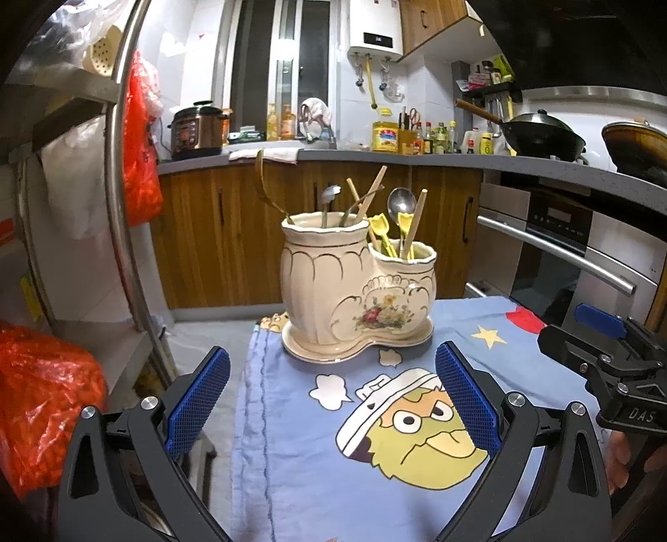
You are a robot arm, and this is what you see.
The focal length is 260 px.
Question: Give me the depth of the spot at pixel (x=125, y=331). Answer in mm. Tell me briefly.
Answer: Depth: 354 mm.

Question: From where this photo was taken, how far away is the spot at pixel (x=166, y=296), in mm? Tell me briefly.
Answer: About 1082 mm from the camera.

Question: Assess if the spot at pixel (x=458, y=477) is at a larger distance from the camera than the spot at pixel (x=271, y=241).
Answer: No.

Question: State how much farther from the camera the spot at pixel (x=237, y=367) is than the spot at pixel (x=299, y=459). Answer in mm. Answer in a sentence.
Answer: It's 760 mm deeper.

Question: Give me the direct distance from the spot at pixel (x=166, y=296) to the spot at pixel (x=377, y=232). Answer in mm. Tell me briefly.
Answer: 1192 mm

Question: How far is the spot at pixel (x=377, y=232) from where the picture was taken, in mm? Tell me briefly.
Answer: About 298 mm.

